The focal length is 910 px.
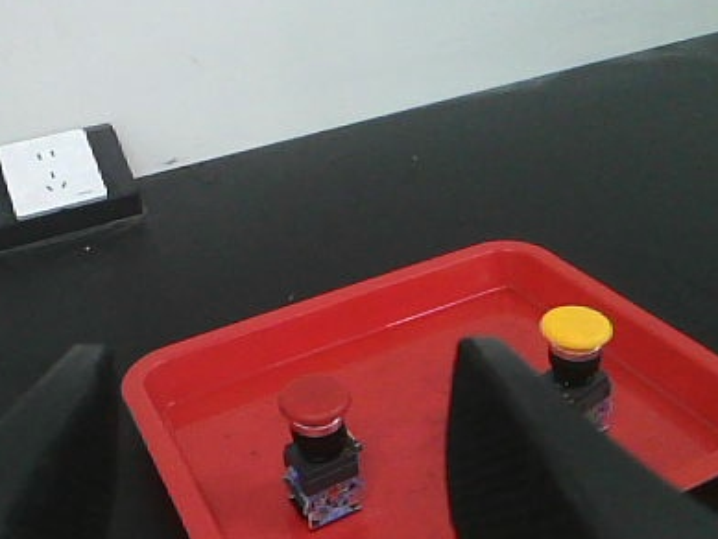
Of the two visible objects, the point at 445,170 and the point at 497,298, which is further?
the point at 445,170

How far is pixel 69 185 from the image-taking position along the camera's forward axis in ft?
2.777

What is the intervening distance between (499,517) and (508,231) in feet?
2.324

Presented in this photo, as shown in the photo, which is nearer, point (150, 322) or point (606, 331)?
point (606, 331)

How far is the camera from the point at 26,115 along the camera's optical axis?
0.871 metres

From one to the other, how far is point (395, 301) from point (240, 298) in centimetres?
13.3

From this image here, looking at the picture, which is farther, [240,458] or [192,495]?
[240,458]

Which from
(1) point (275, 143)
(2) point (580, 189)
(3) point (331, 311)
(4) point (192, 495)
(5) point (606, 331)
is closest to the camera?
(4) point (192, 495)

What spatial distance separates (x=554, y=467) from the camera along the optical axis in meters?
0.090

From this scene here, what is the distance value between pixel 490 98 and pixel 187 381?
0.617m

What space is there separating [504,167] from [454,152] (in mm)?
63

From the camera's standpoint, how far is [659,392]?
601 mm

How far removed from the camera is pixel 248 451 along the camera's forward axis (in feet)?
1.861

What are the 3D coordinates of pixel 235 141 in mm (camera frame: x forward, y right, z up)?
(989, -134, 140)

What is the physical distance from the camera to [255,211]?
34.14 inches

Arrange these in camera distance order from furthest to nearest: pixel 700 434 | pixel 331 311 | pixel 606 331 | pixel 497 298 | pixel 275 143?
pixel 275 143
pixel 497 298
pixel 331 311
pixel 700 434
pixel 606 331

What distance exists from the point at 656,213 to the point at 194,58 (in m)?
0.471

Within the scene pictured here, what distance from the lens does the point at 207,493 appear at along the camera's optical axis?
1.762 feet

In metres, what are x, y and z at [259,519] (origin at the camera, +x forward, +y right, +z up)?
(0.518, -0.055, -0.136)

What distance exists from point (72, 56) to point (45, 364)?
13.62 inches

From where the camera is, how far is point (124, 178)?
0.868 m

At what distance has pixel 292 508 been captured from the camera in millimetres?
525

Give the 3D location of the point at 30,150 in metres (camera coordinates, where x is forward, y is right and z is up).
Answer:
(0.857, -0.316, 0.114)
